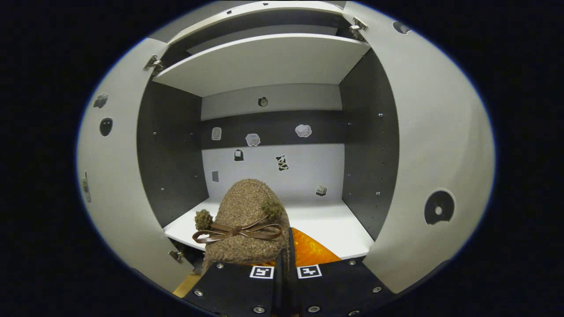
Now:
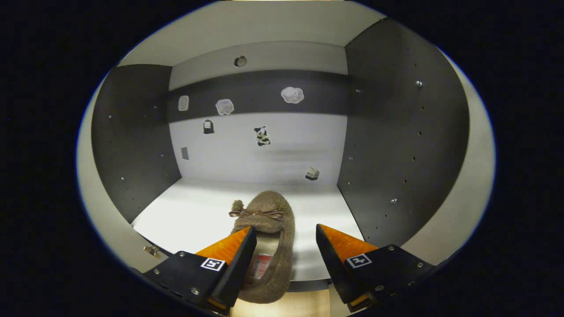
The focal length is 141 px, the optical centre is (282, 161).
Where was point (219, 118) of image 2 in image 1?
[248, 148]
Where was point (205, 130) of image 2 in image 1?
[236, 158]
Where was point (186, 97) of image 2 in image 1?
[218, 129]
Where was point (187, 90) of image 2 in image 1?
[219, 123]
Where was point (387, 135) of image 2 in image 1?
[368, 153]
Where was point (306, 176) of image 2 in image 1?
[316, 193]
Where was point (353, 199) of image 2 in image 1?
[354, 207]
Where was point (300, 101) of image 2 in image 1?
[309, 135]
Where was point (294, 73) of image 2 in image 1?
[304, 114]
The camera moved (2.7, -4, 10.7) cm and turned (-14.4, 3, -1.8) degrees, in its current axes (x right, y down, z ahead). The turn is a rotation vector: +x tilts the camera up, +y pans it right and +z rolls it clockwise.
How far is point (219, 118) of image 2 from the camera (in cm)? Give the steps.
Match in image 1: (248, 148)
Lens distortion: too large to triangulate
Estimated depth ≈ 32.6 cm
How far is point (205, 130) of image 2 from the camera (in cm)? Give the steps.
Match in image 1: (236, 158)
Lens distortion: too large to triangulate
Estimated depth ≈ 34.2 cm
